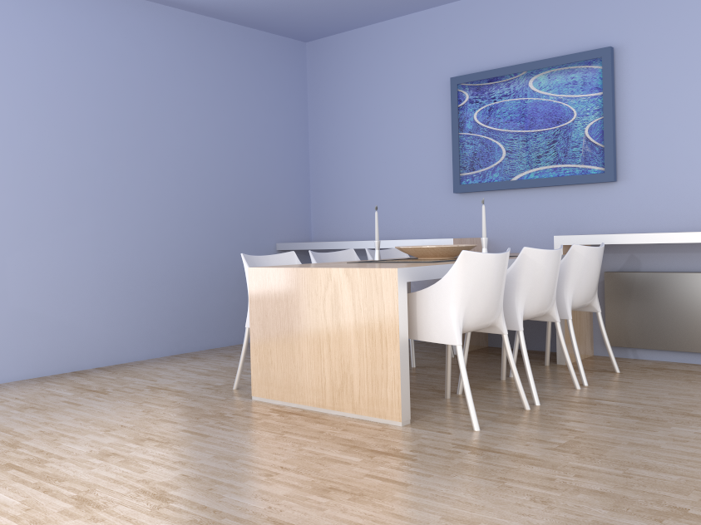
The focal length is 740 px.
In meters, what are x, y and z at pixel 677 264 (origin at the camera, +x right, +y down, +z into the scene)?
(2.10, 0.01, 4.80)

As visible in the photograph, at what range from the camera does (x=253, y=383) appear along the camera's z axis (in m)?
3.99

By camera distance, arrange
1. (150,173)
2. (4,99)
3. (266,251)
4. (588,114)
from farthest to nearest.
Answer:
(266,251), (150,173), (588,114), (4,99)

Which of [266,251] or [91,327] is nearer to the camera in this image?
[91,327]

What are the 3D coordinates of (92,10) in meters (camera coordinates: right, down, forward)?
(-1.82, -1.78, 5.13)

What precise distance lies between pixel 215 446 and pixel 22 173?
2.65 metres

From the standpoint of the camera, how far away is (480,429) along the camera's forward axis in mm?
3267

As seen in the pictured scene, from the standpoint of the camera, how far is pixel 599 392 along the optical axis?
3.98m

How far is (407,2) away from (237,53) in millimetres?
1479

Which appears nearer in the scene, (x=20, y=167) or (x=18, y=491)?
(x=18, y=491)

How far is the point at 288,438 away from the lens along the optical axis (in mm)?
3203

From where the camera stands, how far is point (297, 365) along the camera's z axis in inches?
148

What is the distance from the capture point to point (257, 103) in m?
6.33

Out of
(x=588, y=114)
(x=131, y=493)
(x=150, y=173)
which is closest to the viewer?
(x=131, y=493)

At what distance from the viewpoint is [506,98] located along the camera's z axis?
5444mm

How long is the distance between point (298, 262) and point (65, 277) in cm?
167

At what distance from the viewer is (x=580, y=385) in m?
4.19

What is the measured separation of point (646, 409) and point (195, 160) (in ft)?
12.4

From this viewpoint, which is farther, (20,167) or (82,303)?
(82,303)

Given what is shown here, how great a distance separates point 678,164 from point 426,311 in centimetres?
236

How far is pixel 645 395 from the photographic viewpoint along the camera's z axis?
12.7ft

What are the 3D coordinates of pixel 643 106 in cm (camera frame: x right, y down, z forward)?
(193, -103, 489)

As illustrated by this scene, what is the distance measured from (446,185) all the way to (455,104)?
0.64m
